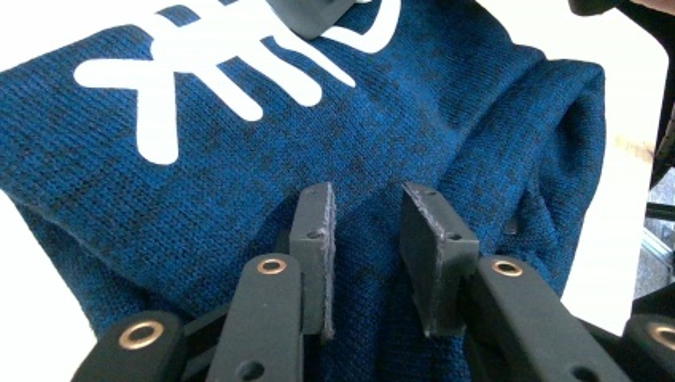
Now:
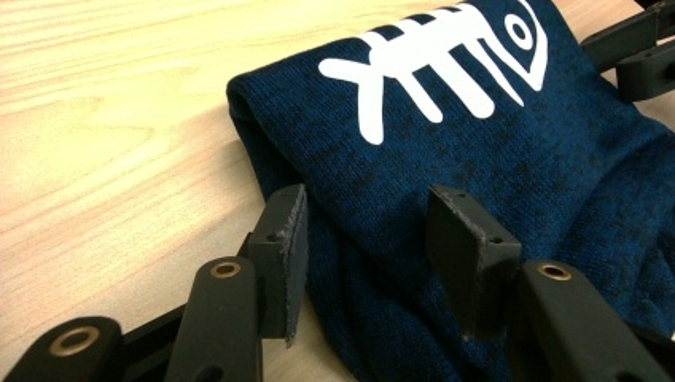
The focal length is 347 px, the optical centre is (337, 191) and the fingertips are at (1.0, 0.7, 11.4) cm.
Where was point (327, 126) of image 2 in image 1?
[78, 154]
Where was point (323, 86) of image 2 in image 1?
[83, 101]
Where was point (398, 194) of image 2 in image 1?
[205, 222]
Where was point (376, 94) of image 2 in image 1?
[166, 100]
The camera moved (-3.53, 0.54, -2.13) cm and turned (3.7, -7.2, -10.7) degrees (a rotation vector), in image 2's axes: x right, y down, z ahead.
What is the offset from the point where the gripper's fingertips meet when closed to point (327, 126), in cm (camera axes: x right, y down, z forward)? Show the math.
Match in image 1: (78, 154)
Lens distortion: small
Without the rotation = (78, 154) rotated by (-3.7, 7.2, 10.7) degrees = (150, 139)
Parallax in x = 150 - 327 = -177 px
Pixels from centre = 150 - 337 = -187 px
Depth = (focal length * move right - pixels from centre * move ahead) / parallax = (347 * (-3.53) - (-187) * (-2.13)) / (-177) = (-1224.91 - 398.31) / (-177) = -1623.22 / (-177) = 9.2 cm
Right of the camera = (x - centre x) * depth / focal length = (327 - 337) * 9.2 / 347 = -0.3 cm
Down from the camera = (y - centre y) * depth / focal length = (126 - 191) * 9.2 / 347 = -1.7 cm
Offset = (right, down, depth) - fingertips = (-0.3, -1.7, 9.2) - (1.0, 0.7, 11.4) = (-1.3, -2.4, -2.2) cm
Between the fingers? no
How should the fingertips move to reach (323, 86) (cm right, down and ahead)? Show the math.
Match in image 1: (83, 101)
Lens distortion: small
Without the rotation = (83, 101) rotated by (-3.7, 7.2, 10.7) degrees = (165, 93)
Parallax in x = 165 - 323 = -158 px
Pixels from centre = 165 - 337 = -172 px
Depth = (focal length * move right - pixels from centre * move ahead) / parallax = (347 * (-3.53) - (-172) * (-2.13)) / (-158) = (-1224.91 - 366.36) / (-158) = -1591.27 / (-158) = 10.1 cm
Right of the camera = (x - centre x) * depth / focal length = (323 - 337) * 10.1 / 347 = -0.4 cm
Down from the camera = (y - centre y) * depth / focal length = (86 - 191) * 10.1 / 347 = -3.1 cm
Offset = (right, down, depth) - fingertips = (-0.4, -3.1, 10.1) - (1.0, 0.7, 11.4) = (-1.4, -3.8, -1.3) cm
Between the fingers? no
